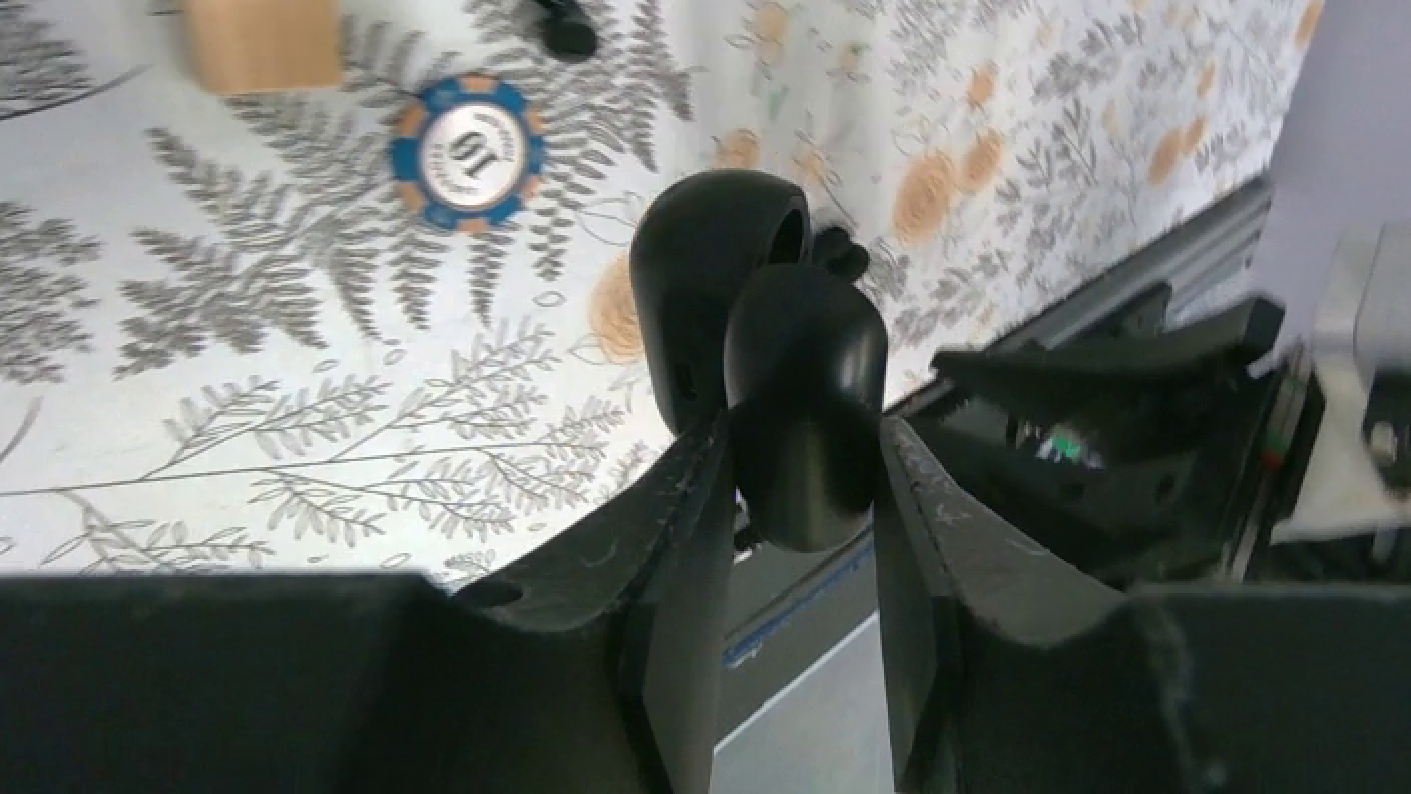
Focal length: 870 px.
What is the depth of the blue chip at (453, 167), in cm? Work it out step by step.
Actual size ≈ 3.9 cm
Edges: (414, 207), (523, 98)
Apparent size = √((523 - 414)² + (207 - 98)²) = 154 px
Depth = focal length × actual size / apparent size = 870 × 3.9 / 154 = 22.0 cm
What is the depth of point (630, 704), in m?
0.06
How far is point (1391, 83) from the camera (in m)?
0.68
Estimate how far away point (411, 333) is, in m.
0.23
